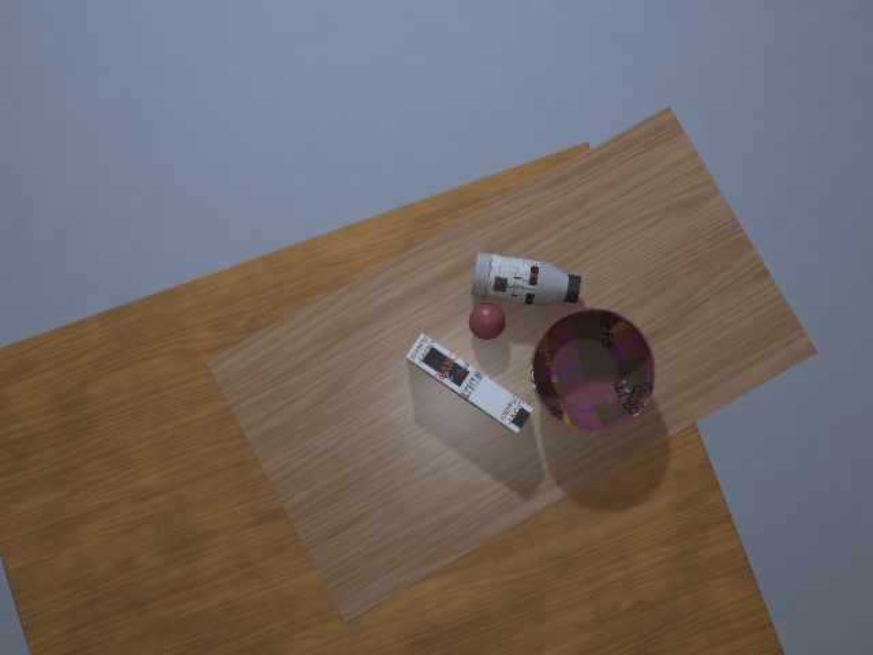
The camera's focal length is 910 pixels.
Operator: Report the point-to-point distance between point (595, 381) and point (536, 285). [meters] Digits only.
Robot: 0.127
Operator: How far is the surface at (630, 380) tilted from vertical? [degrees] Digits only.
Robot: 35
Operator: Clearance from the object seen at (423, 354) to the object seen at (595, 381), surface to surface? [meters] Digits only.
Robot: 0.009
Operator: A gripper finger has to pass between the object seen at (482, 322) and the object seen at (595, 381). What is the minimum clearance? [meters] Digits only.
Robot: 0.041
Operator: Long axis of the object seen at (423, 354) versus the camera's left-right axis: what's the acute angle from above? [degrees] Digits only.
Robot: 34
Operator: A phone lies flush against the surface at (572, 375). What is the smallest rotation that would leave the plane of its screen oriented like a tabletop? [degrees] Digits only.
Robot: 0
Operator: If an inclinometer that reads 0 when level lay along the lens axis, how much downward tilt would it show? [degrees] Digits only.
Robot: 84
